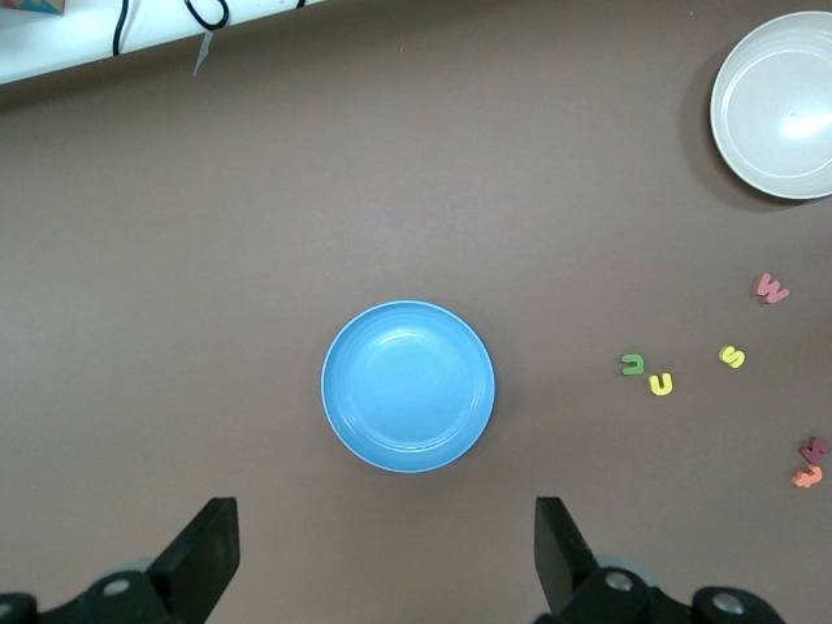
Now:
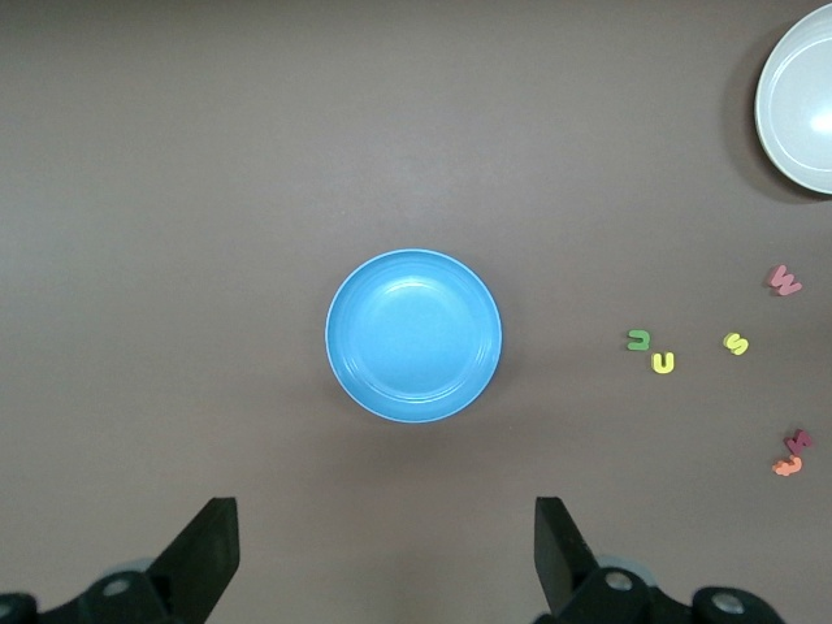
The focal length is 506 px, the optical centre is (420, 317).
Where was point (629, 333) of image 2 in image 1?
[622, 358]
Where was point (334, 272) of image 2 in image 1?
[324, 331]
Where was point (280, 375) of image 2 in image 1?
[282, 437]
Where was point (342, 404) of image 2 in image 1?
[346, 460]
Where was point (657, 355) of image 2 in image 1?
[653, 377]
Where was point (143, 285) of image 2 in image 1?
[144, 364]
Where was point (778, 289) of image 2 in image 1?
[765, 297]
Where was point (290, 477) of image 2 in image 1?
[302, 539]
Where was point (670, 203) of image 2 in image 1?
[643, 226]
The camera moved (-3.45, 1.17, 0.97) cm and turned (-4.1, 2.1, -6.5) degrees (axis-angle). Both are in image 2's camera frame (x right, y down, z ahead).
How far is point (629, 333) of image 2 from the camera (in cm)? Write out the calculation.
In image 1: (622, 358)
Lens distortion: small
Without the rotation = (622, 358) rotated by (4.1, -2.1, 6.5) degrees = (596, 343)
Parallax in x = 596 - 629 = -33 px
Pixels from centre = 596 - 420 = 176 px
Depth = (focal length · move right - pixels from centre · move ahead) / parallax = (506 · (-3.45) - 176 · 0.97) / (-33) = (-1745.7 - 170.72) / (-33) = -1916.42 / (-33) = 58.1 cm
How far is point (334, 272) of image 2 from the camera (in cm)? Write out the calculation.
In image 1: (324, 331)
Lens distortion: small
Without the rotation = (324, 331) rotated by (4.1, -2.1, 6.5) degrees = (306, 283)
Parallax in x = 306 - 334 = -28 px
Pixels from centre = 306 - 420 = -114 px
Depth = (focal length · move right - pixels from centre · move ahead) / parallax = (506 · (-3.45) - (-114) · 0.97) / (-28) = (-1745.7 - (-110.58)) / (-28) = -1635.12 / (-28) = 58.4 cm
